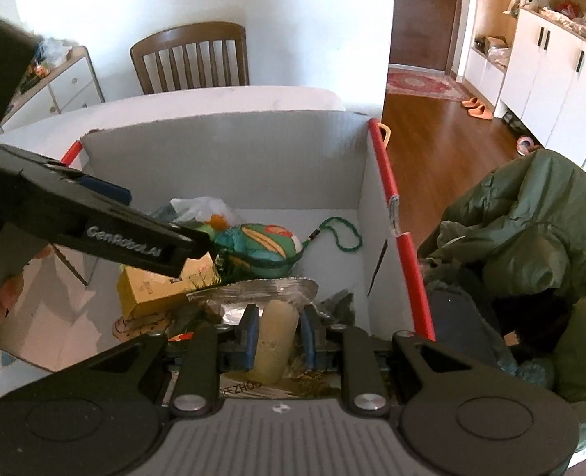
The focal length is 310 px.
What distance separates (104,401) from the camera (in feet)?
0.16

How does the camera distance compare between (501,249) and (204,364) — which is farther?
(501,249)

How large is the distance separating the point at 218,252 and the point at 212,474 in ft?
0.69

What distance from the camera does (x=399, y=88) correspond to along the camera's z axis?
2.11m

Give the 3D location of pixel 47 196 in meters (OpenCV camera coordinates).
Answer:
(-0.089, -0.015, 0.084)

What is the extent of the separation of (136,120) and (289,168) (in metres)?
0.36

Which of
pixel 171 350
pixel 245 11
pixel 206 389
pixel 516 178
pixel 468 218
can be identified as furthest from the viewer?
pixel 245 11

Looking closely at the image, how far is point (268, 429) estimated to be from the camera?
0.159ft

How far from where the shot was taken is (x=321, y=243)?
0.28 metres

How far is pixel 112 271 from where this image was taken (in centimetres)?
26.5

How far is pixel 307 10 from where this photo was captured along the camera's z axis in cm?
90.8

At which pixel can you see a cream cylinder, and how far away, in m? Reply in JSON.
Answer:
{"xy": [277, 334], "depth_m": 0.133}

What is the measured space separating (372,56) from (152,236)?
1.23 m

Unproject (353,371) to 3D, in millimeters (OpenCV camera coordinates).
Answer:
(15, 33, 69)

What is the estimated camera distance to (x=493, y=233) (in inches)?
18.81

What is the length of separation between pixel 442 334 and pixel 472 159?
1.58 m

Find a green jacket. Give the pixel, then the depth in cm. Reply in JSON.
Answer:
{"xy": [529, 244], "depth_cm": 39.6}

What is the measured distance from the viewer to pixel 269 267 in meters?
0.21

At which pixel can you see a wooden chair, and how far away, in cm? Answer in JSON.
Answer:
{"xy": [191, 60], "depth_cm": 98.2}

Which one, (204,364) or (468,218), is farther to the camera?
(468,218)
